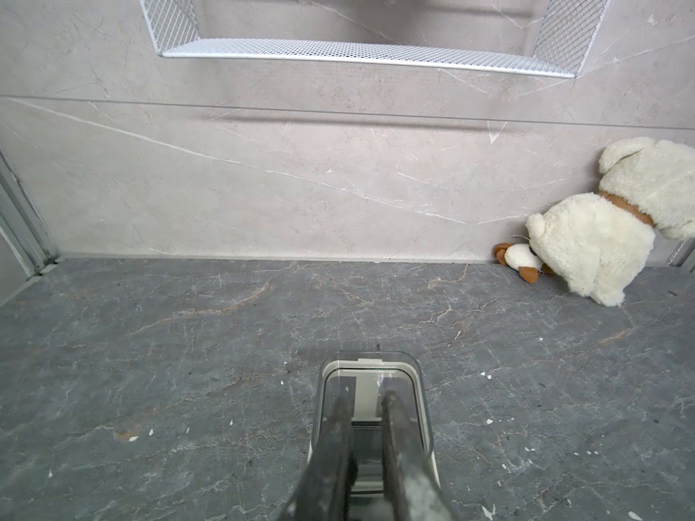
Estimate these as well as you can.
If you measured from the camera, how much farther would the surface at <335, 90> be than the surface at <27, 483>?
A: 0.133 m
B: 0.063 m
A
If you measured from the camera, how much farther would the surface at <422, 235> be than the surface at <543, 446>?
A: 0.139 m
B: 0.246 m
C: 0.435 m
B
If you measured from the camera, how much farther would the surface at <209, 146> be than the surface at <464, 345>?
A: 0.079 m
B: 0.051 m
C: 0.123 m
A
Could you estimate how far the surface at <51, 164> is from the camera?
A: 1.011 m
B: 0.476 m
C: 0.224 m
B
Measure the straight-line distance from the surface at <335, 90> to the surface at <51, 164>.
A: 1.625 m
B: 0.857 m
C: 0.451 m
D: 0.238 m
C
